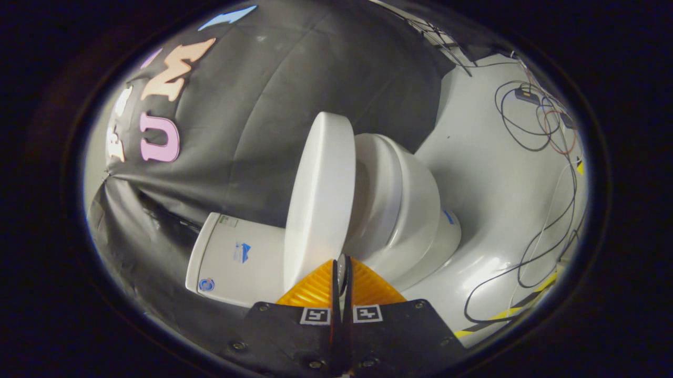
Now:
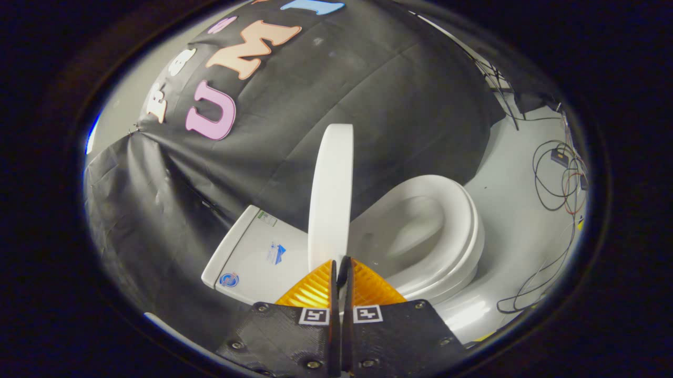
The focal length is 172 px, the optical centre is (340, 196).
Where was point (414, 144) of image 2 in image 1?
[351, 111]
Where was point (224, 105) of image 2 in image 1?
[166, 128]
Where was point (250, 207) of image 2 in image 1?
[211, 214]
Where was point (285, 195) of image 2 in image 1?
[248, 193]
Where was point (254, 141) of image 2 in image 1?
[202, 152]
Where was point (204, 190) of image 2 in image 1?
[177, 210]
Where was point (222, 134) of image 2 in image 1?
[174, 154]
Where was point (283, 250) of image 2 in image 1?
[248, 247]
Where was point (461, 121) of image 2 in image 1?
[398, 76]
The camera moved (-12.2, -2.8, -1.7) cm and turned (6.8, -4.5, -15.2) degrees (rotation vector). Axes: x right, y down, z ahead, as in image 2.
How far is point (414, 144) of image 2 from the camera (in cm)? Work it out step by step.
Same point in image 1: (351, 111)
Lens distortion: too large to triangulate
Depth ~ 61.1 cm
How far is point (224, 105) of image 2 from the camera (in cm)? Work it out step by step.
Same point in image 1: (166, 128)
Lens distortion: too large to triangulate
Depth ~ 53.0 cm
